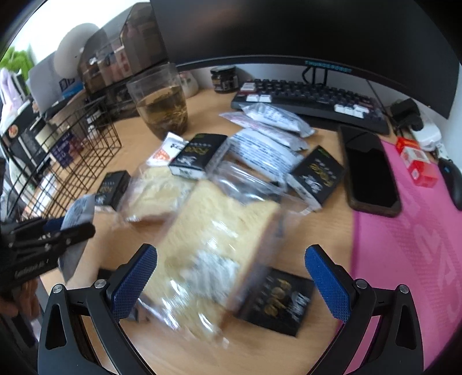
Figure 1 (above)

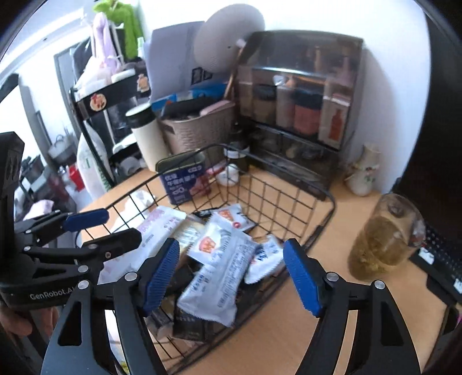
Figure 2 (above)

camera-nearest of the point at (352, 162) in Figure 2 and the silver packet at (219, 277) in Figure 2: The silver packet at (219, 277) in Figure 2.
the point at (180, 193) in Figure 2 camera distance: 34 centimetres.
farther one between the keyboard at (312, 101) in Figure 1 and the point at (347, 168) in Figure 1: The keyboard at (312, 101) in Figure 1.
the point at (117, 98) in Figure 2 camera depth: 33 centimetres.
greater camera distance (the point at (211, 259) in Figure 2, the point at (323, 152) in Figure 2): The point at (323, 152) in Figure 2.
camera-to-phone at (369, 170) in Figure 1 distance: 17 centimetres.
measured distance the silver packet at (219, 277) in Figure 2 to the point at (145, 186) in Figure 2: 34 centimetres.
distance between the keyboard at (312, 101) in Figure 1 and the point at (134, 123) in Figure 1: 41 centimetres.
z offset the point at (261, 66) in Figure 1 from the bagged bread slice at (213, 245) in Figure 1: 23 centimetres.
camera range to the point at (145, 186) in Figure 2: 41 centimetres.
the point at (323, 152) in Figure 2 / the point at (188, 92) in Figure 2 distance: 33 centimetres.
